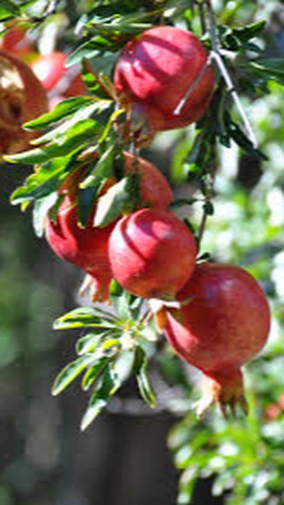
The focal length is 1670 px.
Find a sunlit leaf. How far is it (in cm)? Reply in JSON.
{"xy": [100, 396], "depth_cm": 128.1}
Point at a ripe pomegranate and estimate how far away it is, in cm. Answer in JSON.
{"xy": [220, 330], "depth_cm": 116.1}
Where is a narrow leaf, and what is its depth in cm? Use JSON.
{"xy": [60, 112], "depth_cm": 118.6}
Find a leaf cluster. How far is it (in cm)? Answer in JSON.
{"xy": [109, 352], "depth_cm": 131.9}
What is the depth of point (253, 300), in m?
1.18
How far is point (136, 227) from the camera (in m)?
1.12
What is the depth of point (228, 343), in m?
1.17
